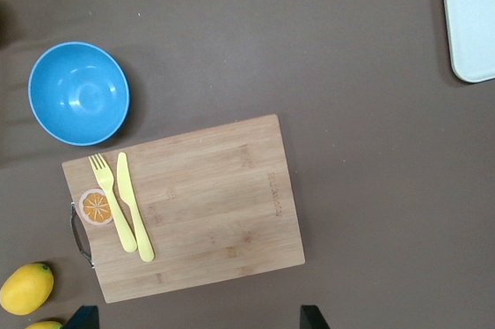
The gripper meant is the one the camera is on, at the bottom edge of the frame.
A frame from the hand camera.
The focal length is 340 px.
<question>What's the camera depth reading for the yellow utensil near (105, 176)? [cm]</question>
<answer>50.7</answer>
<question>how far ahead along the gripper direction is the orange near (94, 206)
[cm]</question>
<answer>35.3</answer>
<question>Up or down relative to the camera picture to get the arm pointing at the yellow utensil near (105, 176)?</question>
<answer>up</answer>
